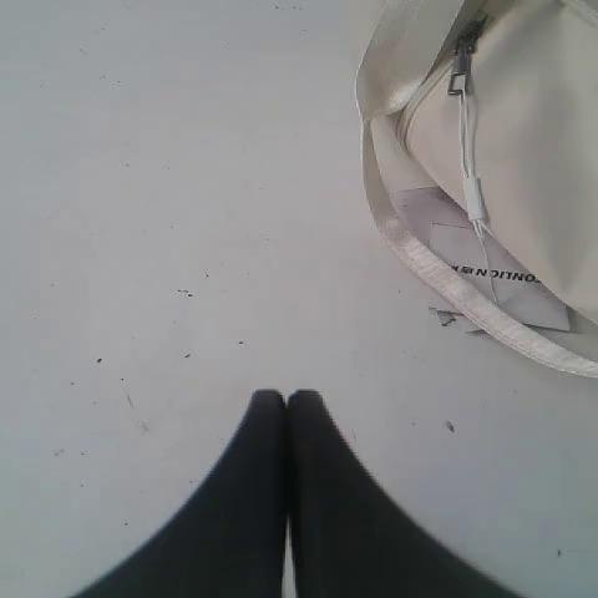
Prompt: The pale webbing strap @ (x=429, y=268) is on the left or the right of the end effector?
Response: right

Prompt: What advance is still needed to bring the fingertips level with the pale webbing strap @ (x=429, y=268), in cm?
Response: about 18.8 centimetres

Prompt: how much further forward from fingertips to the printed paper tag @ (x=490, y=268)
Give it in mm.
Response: about 191 millimetres

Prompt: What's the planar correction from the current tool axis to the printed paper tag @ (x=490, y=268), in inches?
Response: right 4.2 inches; down 1.4 inches

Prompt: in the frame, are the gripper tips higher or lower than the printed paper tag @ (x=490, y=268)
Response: lower

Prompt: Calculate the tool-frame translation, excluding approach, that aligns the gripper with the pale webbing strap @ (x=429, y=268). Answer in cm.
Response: right 7.4 centimetres; down 3.5 centimetres

